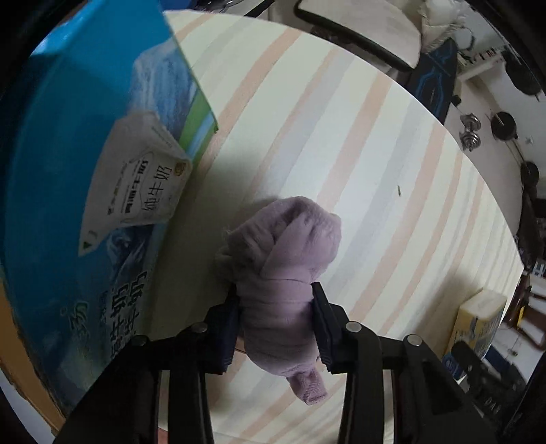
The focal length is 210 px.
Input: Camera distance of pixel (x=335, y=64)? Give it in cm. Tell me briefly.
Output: Somewhere near 10.8 centimeters.
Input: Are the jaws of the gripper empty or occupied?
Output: Occupied by a plush toy.
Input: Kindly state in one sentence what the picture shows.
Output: The picture shows a black gripper grasping a pale purple plush toy over a striped cloth, with a blue box to the left.
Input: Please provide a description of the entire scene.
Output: A black gripper holds a pale purple plush toy above a surface covered with a striped cloth in cream, grey and peach tones. A large blue box with a printed label stands on the left, and a smaller box is partly visible on the right. Part of a seat with a dark frame and other items can be seen beyond the edge of the table.
